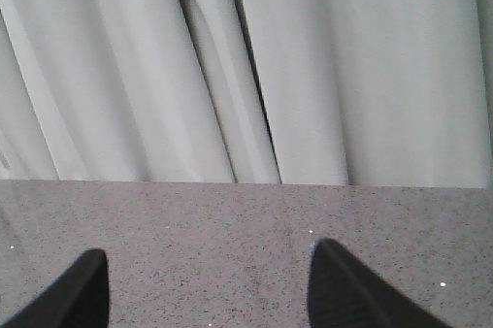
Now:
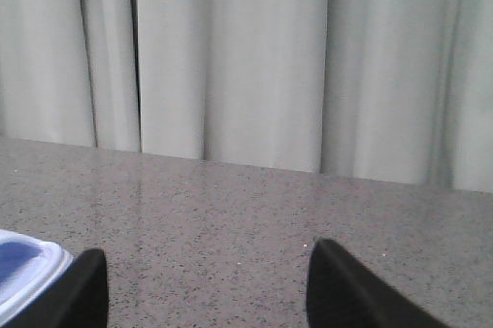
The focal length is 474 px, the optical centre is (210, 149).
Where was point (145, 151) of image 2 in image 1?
[285, 182]
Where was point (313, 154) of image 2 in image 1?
[482, 166]
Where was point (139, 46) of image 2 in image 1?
[260, 80]
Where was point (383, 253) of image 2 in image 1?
out of view
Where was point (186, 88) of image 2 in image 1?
[318, 114]
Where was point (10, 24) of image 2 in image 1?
[134, 77]
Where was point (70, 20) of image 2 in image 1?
[187, 66]
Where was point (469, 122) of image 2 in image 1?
out of view
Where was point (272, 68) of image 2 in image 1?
[415, 78]
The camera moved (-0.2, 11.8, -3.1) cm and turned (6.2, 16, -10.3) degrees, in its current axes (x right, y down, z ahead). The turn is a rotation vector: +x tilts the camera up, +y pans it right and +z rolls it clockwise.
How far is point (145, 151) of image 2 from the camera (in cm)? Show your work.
In image 1: (285, 182)
Lens distortion: small
Without the rotation = (285, 182) rotated by (-6.2, -16, 10.3) degrees = (141, 235)
Disparity in y = 235 - 151 = 84 px
Pixels from centre = 235 - 149 = 86 px
Depth = (focal length · move down - pixels from centre · move ahead) / disparity = (474 · 11.8 - 86 · (-3.1)) / 84 = (5593.2 - (-266.6)) / 84 = 5859.8 / 84 = 69.8 cm
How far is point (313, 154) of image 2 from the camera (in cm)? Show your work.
In image 1: (482, 166)
Lens distortion: small
Without the rotation = (482, 166) rotated by (-6.2, -16, 10.3) degrees = (319, 246)
Disparity in y = 246 - 154 = 92 px
Pixels from centre = 246 - 149 = 97 px
Depth = (focal length · move down - pixels from centre · move ahead) / disparity = (474 · 11.8 - 97 · (-3.1)) / 92 = (5593.2 - (-300.7)) / 92 = 5893.9 / 92 = 64.1 cm
